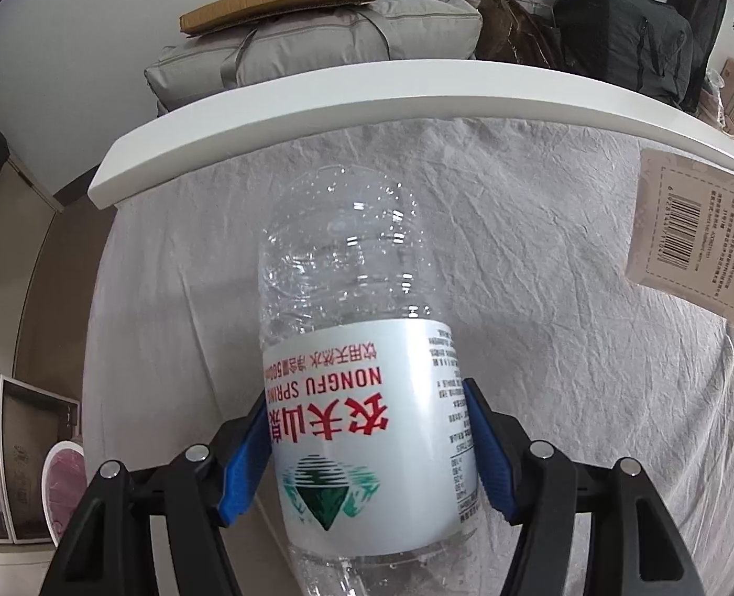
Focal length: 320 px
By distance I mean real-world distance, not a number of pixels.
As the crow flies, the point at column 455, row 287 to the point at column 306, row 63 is 563 mm.
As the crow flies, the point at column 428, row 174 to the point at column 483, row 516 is 172 mm.
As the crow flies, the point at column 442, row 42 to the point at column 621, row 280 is 585 mm.
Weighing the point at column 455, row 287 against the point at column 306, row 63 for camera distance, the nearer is the point at column 455, row 287.
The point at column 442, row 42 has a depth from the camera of 466 mm.
